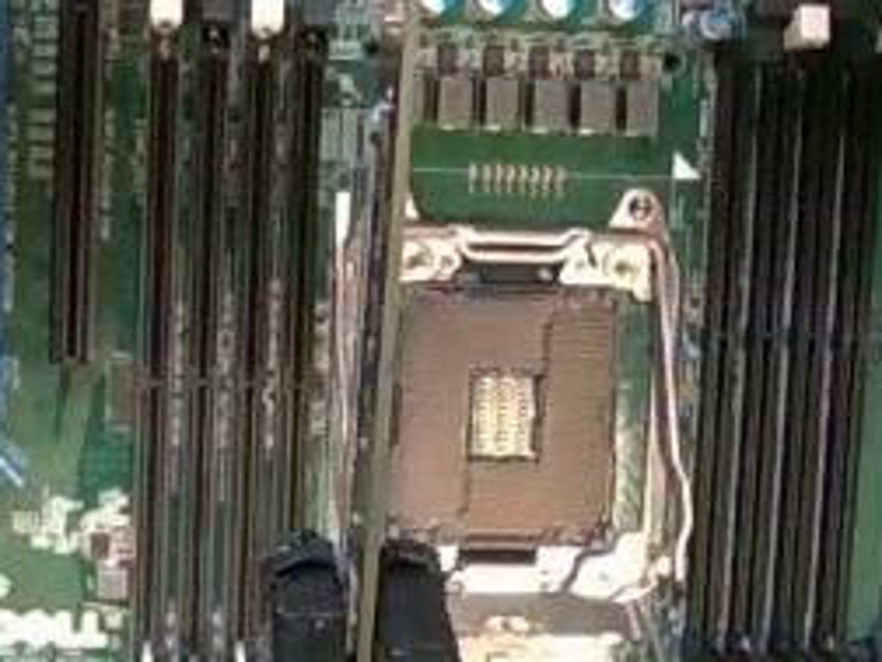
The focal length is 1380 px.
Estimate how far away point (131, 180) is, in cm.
29.7
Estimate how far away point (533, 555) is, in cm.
30.5
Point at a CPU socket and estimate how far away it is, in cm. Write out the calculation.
Pixel: (526, 401)
Endpoints: (500, 549), (512, 293)
Span in the image = sqrt((512 - 500)**2 + (549 - 293)**2) = 256 px
True span ~ 5.7 cm
Distance from the camera = focal length * true span / span in the image = 1380 * 5.7 / 256 = 30.7 cm
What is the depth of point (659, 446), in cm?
30.8
